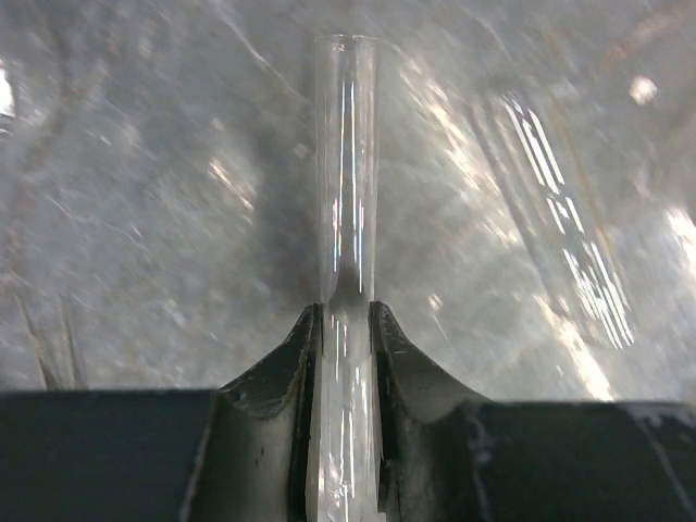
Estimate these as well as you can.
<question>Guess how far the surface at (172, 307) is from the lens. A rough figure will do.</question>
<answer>150 mm</answer>
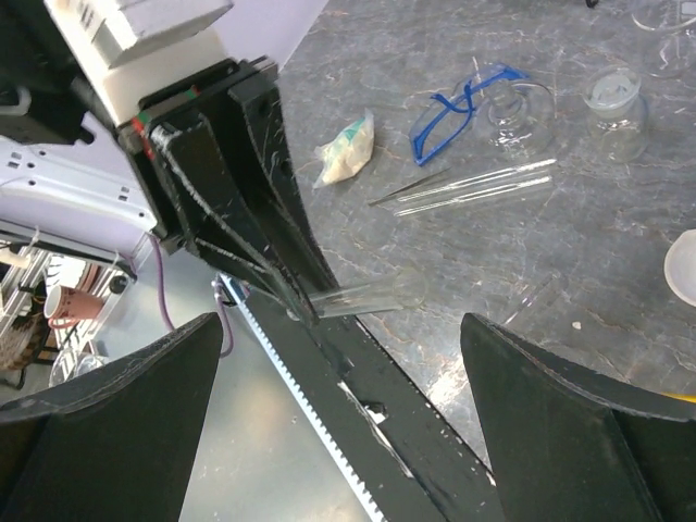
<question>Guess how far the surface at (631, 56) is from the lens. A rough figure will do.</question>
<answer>409 mm</answer>
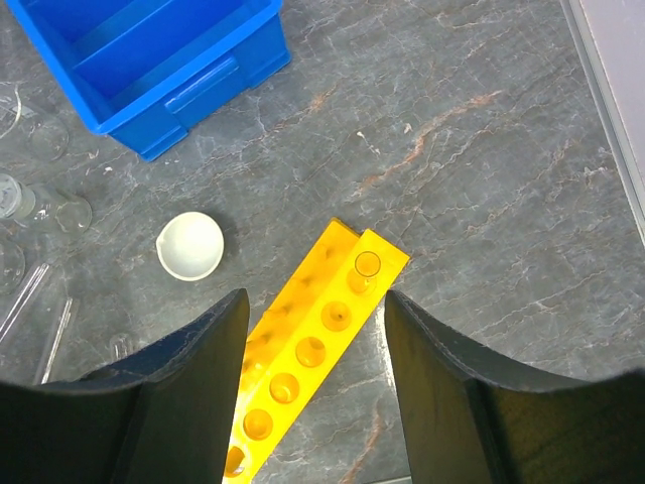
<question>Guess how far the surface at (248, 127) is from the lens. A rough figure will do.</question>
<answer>408 mm</answer>
